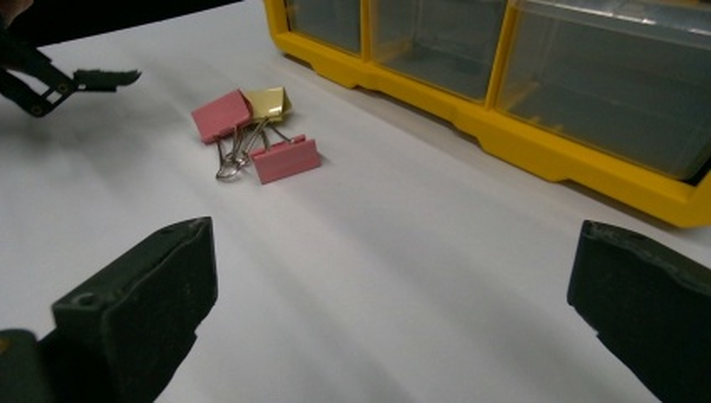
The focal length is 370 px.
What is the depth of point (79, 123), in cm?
31.6
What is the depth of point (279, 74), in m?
0.367
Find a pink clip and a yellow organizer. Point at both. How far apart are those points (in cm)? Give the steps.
Pink clip: at (289, 157), depth ≈ 24.0 cm
Yellow organizer: at (569, 79), depth ≈ 20.4 cm
Offset across the image ≈ 16.8 cm
Depth offset = 24.0 - 20.4 = 3.6 cm
Straight-line distance = sqrt(offset across the image^2 + depth offset^2) = sqrt(16.8^2 + 3.6^2) = 17.2 cm
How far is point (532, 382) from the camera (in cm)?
14.4
